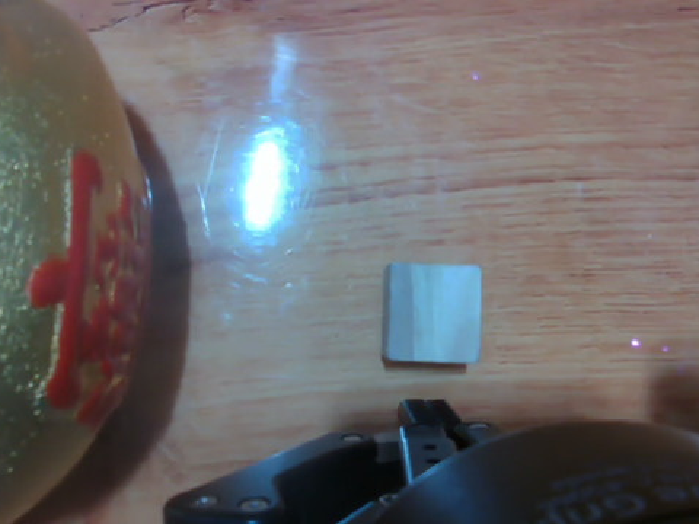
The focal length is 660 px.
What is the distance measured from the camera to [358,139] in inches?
9.25

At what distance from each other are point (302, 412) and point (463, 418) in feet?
0.184

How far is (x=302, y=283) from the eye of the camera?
0.230 m

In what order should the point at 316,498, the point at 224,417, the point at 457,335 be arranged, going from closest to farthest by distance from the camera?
the point at 316,498 → the point at 457,335 → the point at 224,417

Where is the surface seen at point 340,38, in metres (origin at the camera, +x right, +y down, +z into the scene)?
(-0.003, -0.080, 0.237)

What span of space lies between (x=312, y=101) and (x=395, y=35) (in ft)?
0.125

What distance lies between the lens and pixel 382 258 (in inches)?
9.15

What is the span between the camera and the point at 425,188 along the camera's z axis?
0.772 feet

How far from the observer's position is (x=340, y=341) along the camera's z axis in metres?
0.230

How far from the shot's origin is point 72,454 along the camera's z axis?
0.155 m

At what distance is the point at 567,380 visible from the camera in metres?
0.234

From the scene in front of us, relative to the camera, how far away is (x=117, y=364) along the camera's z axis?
6.35 inches

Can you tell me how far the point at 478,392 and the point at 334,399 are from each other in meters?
0.050

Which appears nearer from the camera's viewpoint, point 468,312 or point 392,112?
point 468,312

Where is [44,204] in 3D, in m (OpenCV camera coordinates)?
(-0.063, -0.012, 0.134)

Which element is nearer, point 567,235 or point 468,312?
point 468,312

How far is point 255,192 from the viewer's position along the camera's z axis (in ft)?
0.759

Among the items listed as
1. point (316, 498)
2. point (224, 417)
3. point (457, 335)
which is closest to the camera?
point (316, 498)

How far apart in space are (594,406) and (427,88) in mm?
126

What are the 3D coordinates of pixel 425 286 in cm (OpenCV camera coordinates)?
(2.3, 0.7, 20.2)

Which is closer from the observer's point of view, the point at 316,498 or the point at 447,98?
the point at 316,498

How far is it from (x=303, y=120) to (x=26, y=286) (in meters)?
0.128
